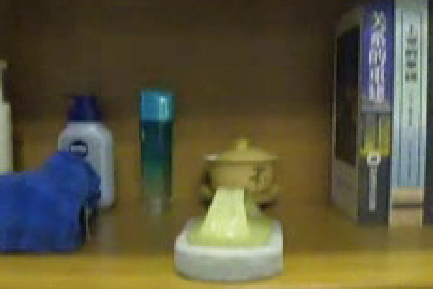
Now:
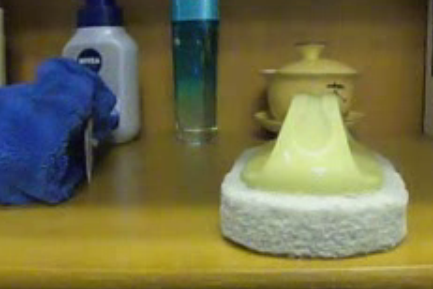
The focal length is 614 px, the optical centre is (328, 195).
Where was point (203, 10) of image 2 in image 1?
[162, 112]
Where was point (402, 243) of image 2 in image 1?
[279, 273]
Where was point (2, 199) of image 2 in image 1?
[34, 249]
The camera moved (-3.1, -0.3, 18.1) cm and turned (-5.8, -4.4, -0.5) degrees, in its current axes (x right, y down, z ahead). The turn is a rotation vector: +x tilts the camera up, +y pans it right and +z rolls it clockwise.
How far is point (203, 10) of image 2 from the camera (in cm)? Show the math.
Same point in image 1: (162, 112)
Lens distortion: too large to triangulate
Depth: about 46.0 cm
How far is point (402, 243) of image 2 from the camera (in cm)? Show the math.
Same point in image 1: (279, 273)
Lens distortion: too large to triangulate
Depth: about 25.4 cm
